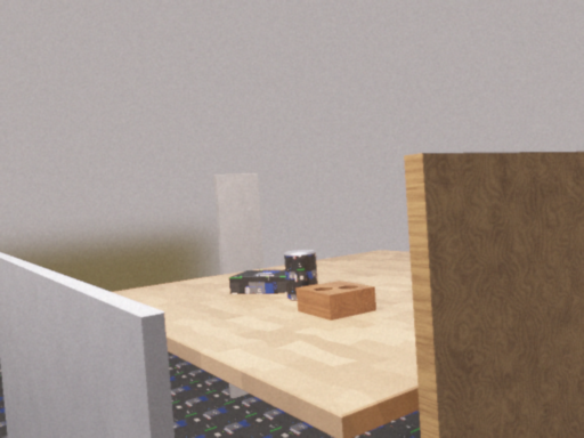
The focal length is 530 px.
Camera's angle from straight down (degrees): 88
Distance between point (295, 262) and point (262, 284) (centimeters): 17
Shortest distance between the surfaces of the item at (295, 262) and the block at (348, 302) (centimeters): 7
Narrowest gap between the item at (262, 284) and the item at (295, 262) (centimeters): 3
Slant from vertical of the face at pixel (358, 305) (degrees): 0
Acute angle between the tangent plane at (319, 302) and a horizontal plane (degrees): 90
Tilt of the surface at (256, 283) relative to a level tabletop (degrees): 89
